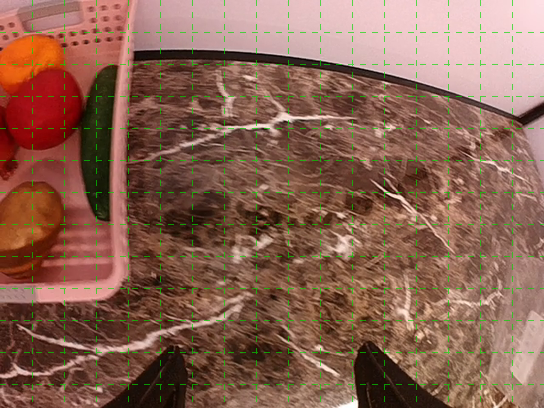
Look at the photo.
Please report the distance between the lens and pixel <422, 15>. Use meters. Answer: Roughly 0.31 meters from the viewpoint.
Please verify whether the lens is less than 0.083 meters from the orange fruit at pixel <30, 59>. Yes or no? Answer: No
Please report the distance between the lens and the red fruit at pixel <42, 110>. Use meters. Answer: About 0.19 meters from the camera.
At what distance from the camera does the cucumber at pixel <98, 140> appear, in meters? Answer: Roughly 0.22 meters from the viewpoint.
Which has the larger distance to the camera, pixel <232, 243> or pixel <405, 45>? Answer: Pixel <405, 45>.
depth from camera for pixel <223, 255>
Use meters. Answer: Looks like 0.27 meters.
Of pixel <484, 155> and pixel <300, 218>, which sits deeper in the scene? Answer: My answer is pixel <484, 155>.
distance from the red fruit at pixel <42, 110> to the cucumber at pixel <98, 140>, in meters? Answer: 0.06 meters or so.
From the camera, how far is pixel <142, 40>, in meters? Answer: Estimated at 0.30 meters.
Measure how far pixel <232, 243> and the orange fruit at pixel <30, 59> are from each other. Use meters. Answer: Roughly 0.29 meters in a straight line.
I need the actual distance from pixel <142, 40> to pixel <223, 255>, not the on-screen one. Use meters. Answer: That's roughly 0.28 meters.
